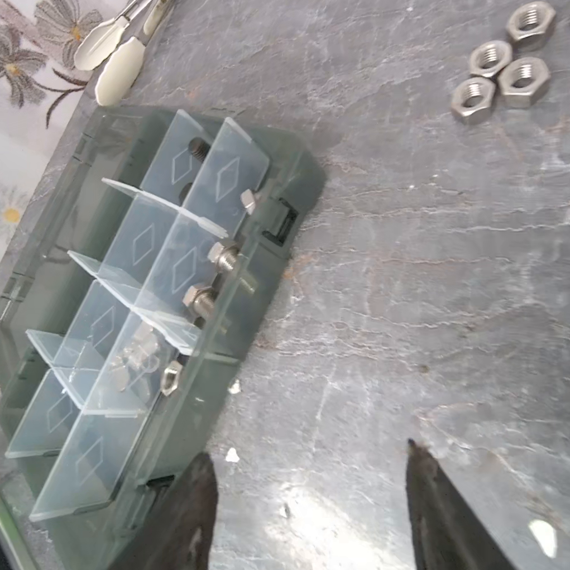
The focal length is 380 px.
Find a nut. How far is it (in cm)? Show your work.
Location: (523, 77)
Opposite edges: (524, 57), (524, 108)
Span in pixels = 108 - 57 = 51 px
Actual span ≈ 2.8 cm
Depth = focal length * actual span / span in pixels = 380 * 2.8 / 51 = 20.9 cm
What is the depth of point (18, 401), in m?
0.34
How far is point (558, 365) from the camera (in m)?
0.18
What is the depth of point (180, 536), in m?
0.07
